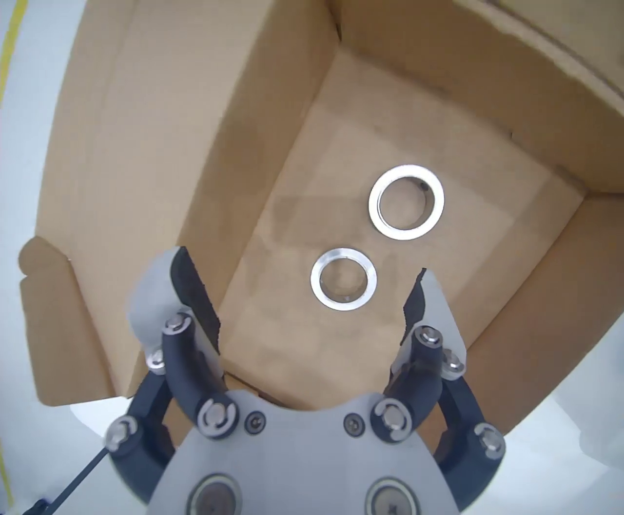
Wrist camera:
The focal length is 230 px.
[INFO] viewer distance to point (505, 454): 20.5 cm
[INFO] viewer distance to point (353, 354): 20.1 cm
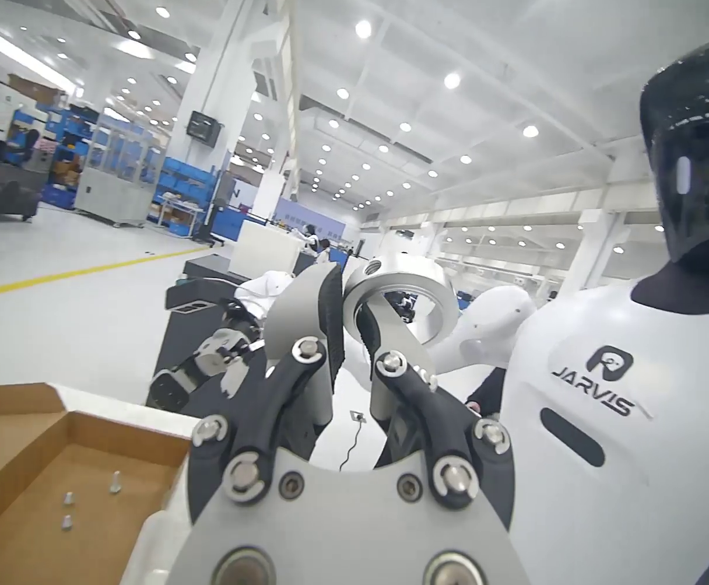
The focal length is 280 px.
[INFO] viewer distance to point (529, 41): 357.3 cm
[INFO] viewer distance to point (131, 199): 499.5 cm
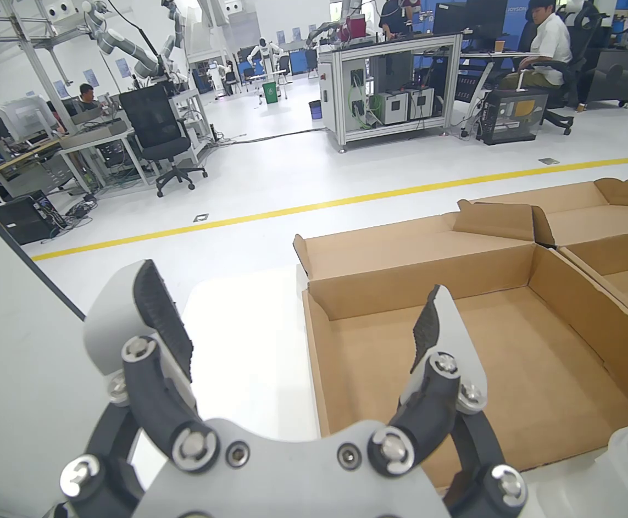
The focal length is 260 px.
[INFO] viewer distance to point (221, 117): 480.8 cm
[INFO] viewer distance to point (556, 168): 211.9 cm
